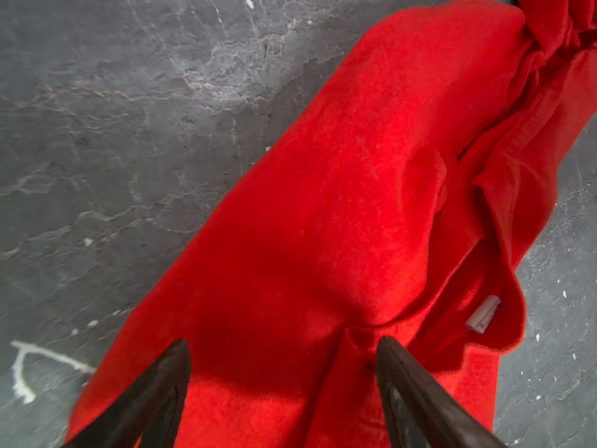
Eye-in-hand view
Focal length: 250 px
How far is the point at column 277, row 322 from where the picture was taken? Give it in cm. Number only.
10
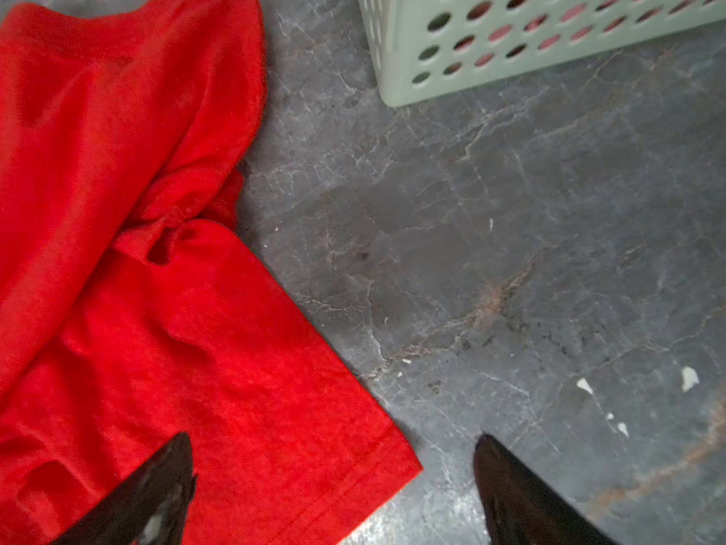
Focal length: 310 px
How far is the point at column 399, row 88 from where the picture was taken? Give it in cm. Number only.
15
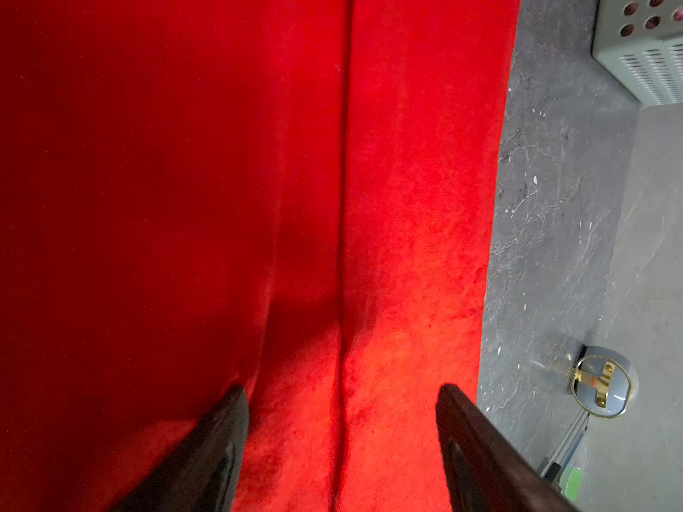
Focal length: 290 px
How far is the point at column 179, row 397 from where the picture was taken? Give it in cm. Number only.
8
